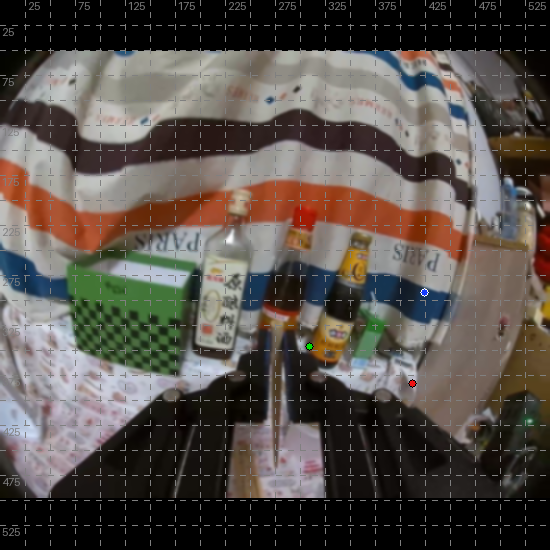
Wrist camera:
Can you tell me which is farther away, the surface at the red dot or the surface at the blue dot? The surface at the red dot.
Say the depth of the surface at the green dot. 41.9 centimetres.
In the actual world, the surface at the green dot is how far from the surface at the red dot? 28.6 centimetres.
